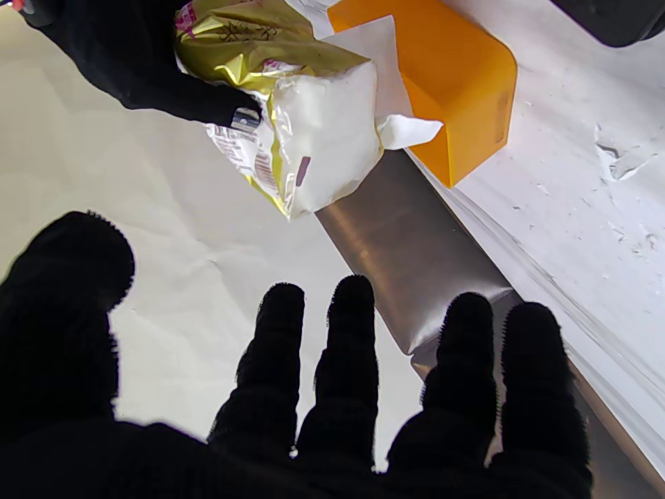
(1) Of the orange box @ (455,84) and the spot at pixel (526,170), which has the smaller depth?
Solution: The orange box @ (455,84).
(2) From this vantage point, how far off is the pack @ (295,138)?
Solution: 20.5 centimetres.
(3) need distance the orange box @ (455,84) to the pack @ (295,138)
Solution: 12.2 centimetres.
(4) Next: the spot at pixel (587,168) or the spot at pixel (608,272), which is closer to the camera?
Solution: The spot at pixel (587,168).
